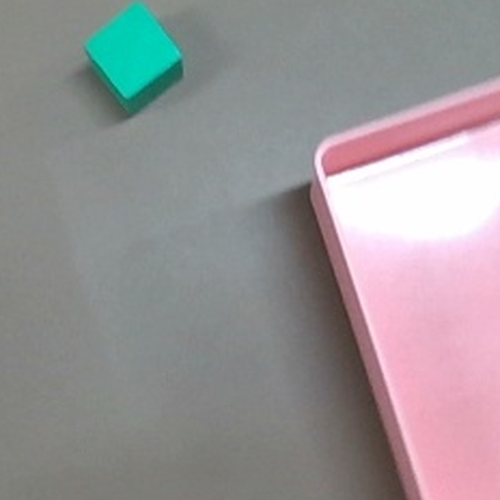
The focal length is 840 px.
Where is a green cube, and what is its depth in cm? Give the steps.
Position in the image: (134, 52)
Opposite edges: (110, 23), (160, 90)
Span in pixels = √((160 − 110)² + (90 − 23)²) = 84 px
Real span ≈ 5.5 cm
Depth = focal length × real span ÷ span in pixels = 840 × 5.5 ÷ 84 = 55.0 cm
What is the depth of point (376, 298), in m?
0.607
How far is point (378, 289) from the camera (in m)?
0.606
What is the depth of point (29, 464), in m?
0.636
